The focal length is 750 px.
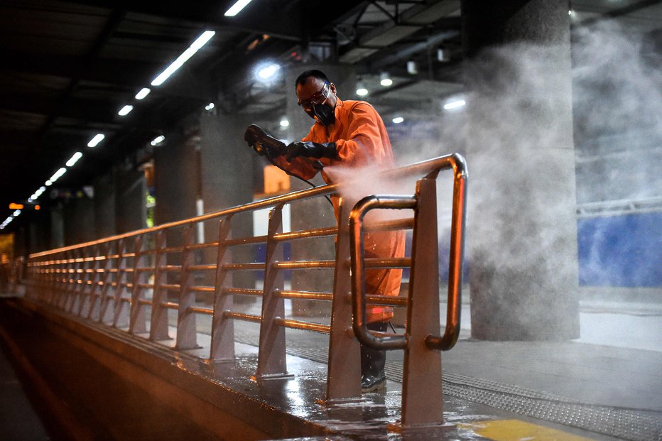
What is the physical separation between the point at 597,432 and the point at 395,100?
19.2m

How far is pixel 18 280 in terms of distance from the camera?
115 ft

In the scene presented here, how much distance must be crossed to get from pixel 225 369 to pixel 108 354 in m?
3.74

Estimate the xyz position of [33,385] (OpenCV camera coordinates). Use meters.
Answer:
(-2.92, 1.63, 7.40)

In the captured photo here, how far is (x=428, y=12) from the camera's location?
12.6m

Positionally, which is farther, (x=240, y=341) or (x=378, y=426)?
(x=240, y=341)

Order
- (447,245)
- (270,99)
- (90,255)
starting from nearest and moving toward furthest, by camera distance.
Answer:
(90,255) < (447,245) < (270,99)

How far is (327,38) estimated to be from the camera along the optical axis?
1330 cm

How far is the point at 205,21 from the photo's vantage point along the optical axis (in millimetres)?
12703

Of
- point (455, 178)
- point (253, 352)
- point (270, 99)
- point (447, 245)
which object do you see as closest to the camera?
point (455, 178)

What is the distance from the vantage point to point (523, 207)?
24.4ft

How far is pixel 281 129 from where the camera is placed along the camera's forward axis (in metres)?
23.4

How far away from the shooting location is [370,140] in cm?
370

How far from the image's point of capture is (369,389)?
12.5 feet

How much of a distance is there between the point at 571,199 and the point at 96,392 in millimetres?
4887

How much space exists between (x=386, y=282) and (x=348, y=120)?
2.83ft

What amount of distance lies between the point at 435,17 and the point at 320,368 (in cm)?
952

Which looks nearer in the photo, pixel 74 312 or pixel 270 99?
pixel 74 312

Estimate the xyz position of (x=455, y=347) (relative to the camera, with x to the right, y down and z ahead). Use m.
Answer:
(1.17, 1.19, 7.06)

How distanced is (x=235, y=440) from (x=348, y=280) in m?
1.21

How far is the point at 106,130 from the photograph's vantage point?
2484 cm

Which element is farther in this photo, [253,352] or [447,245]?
[447,245]

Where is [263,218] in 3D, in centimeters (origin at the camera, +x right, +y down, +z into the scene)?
(-284, -9, 3192)
